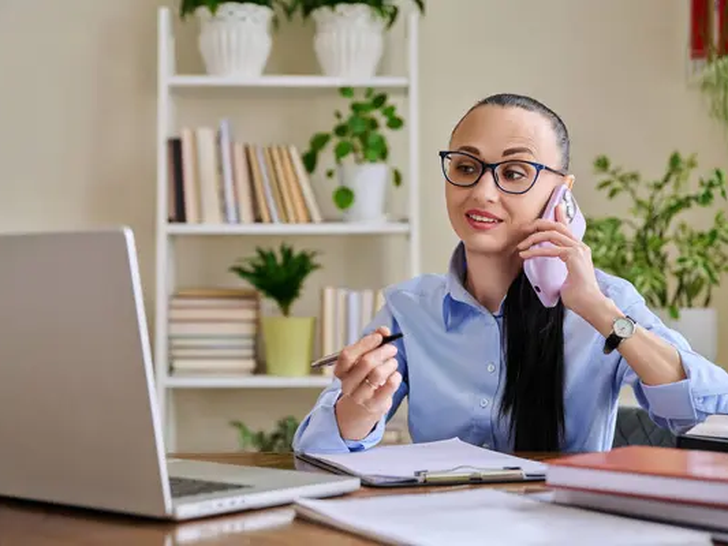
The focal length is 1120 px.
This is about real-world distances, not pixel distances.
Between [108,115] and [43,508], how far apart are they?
241 cm

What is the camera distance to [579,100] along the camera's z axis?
3407 mm

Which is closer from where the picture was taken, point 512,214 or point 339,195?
point 512,214

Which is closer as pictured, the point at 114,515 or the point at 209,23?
the point at 114,515

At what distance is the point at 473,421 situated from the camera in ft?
5.81

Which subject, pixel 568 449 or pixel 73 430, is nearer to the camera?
pixel 73 430

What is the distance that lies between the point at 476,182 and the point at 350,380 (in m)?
0.49

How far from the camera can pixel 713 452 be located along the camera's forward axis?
1139mm

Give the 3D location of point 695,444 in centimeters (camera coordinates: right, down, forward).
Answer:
(37, 19, 127)

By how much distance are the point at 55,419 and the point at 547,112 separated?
3.48 feet

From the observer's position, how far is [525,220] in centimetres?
176

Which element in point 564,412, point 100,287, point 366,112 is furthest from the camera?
point 366,112

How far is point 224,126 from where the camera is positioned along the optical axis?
10.4 feet

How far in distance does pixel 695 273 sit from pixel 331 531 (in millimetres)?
2526

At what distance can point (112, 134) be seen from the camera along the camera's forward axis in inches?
133

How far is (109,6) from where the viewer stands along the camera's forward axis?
339cm

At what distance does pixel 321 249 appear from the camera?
340 cm

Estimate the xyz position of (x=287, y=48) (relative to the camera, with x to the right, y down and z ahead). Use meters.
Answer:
(-0.23, -0.68, 3.39)

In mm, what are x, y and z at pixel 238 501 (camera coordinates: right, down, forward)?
(-120, 219, 1074)

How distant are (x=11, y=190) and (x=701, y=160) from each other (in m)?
2.09

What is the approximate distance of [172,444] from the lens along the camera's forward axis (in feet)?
10.8

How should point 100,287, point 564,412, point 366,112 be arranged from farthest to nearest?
point 366,112
point 564,412
point 100,287

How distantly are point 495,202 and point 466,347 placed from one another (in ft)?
0.79
